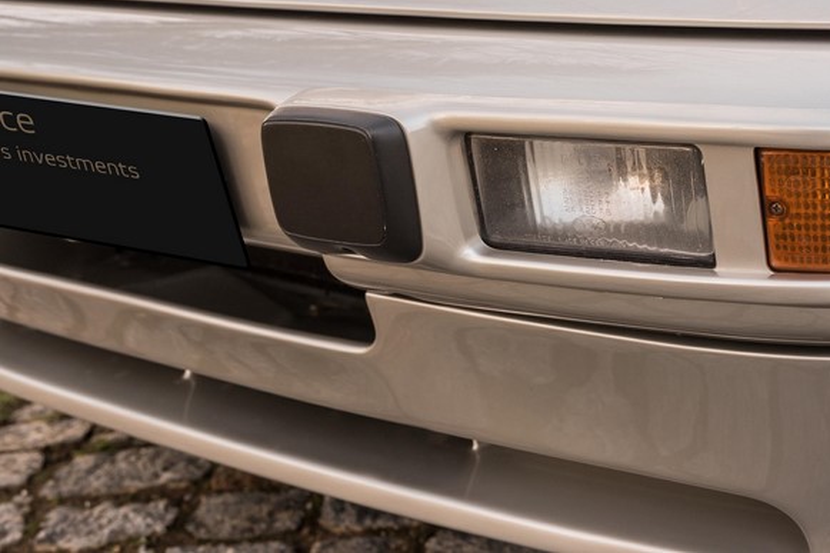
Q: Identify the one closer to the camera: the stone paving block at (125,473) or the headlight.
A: headlight
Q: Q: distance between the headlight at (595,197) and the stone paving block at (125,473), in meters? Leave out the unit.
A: 0.75
